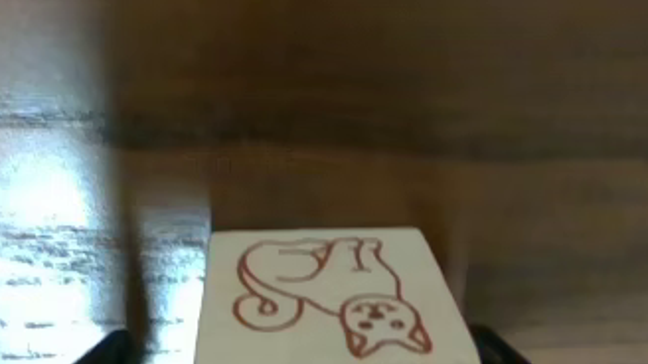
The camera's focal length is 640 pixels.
| pixel <295, 127> range from camera | 8.6 cm |
| pixel <439, 303> range from camera | 8.2 cm |
| pixel <328, 303> range from camera | 8.0 cm |
